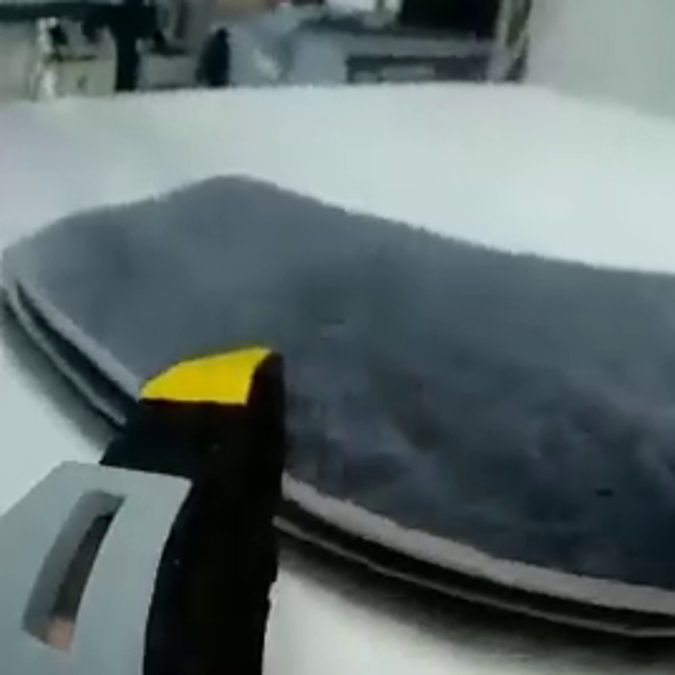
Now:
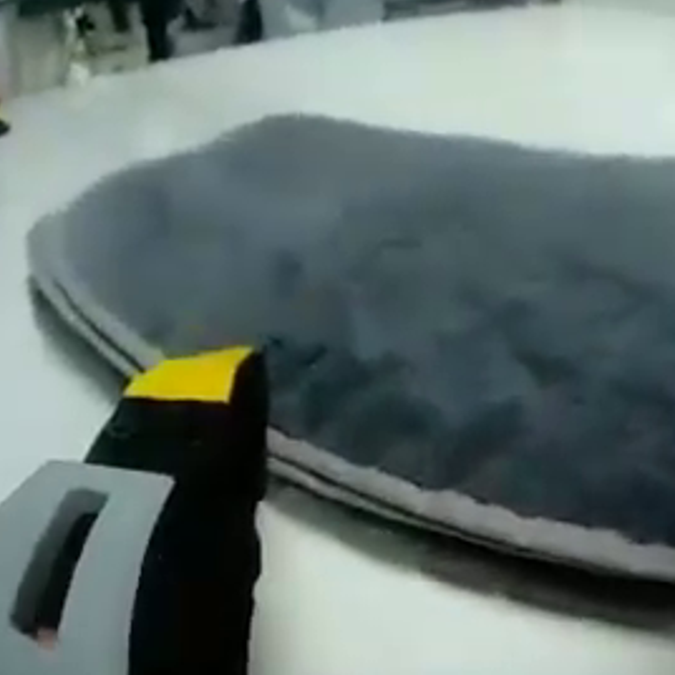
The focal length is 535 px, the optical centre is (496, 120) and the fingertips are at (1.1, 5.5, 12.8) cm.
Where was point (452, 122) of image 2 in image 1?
[391, 202]
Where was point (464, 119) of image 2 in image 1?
[403, 200]
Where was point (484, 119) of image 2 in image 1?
[422, 202]
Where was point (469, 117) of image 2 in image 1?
[409, 198]
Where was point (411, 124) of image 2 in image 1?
[353, 201]
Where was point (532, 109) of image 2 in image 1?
[469, 195]
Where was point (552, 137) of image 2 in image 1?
[477, 230]
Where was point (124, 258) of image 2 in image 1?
[90, 290]
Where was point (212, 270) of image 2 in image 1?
[173, 315]
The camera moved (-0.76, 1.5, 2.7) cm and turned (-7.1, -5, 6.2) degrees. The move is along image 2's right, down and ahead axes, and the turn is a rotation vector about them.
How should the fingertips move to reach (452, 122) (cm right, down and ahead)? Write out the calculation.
Match in image 1: (391, 202)
Lens distortion: too large to triangulate
Estimated depth ≈ 35.9 cm
Right of the camera = (x - centre x) · depth / focal length = (452 - 496) · 35.9 / 535 = -3.0 cm
Down from the camera = (y - centre y) · depth / focal length = (122 - 120) · 35.9 / 535 = 0.1 cm
From the fingertips = (right, down, depth) - fingertips = (-3.0, 0.1, 35.9) - (1.1, 5.5, 12.8) = (-4.1, -5.4, 23.1) cm
Between the fingers? no
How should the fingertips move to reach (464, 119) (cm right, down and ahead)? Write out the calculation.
Match in image 1: (403, 200)
Lens distortion: too large to triangulate
Estimated depth ≈ 36.4 cm
Right of the camera = (x - centre x) · depth / focal length = (464 - 496) · 36.4 / 535 = -2.2 cm
Down from the camera = (y - centre y) · depth / focal length = (119 - 120) · 36.4 / 535 = -0.1 cm
From the fingertips = (right, down, depth) - fingertips = (-2.2, -0.1, 36.4) - (1.1, 5.5, 12.8) = (-3.3, -5.6, 23.6) cm
Between the fingers? no
